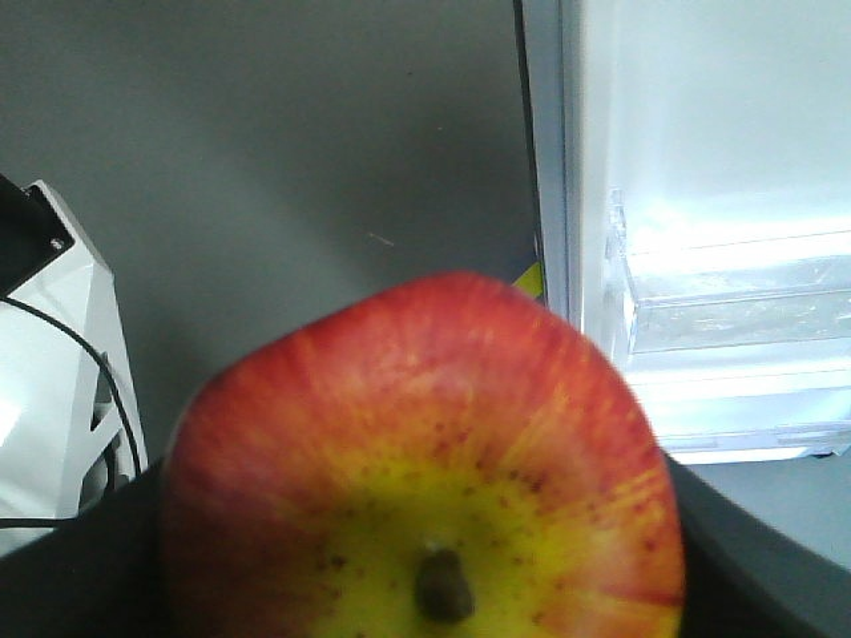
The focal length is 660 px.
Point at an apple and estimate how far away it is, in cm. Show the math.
Location: (430, 464)
Endpoints: (166, 455), (662, 455)
Apparent size = 662 − 166 = 496 px
Physical size ≈ 6.4 cm
Distance = focal length × physical size ÷ apparent size = 660 × 6.4 ÷ 496 = 8.5 cm
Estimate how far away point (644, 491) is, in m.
0.082
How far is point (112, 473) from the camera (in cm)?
54.6
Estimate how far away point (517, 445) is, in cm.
8.1
